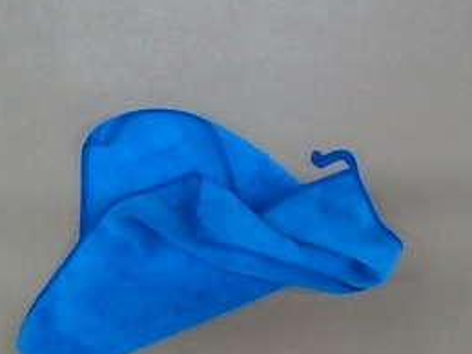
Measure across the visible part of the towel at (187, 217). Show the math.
Physical size ≈ 17.5 cm
Edge pixels: (155, 108), (216, 317)
Apparent size = sqrt((216 - 155)^2 + (317 - 108)^2) = 218 px
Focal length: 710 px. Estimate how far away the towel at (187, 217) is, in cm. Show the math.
Depth = focal length * physical size / apparent size = 710 * 17.5 / 218 = 57.0 cm
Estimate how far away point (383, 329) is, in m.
0.576
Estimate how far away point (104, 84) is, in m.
0.557
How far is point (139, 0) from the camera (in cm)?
54.9
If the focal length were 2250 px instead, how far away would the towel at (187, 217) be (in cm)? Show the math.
Depth = focal length * physical size / apparent size = 2250 * 17.5 / 218 = 180.6 cm
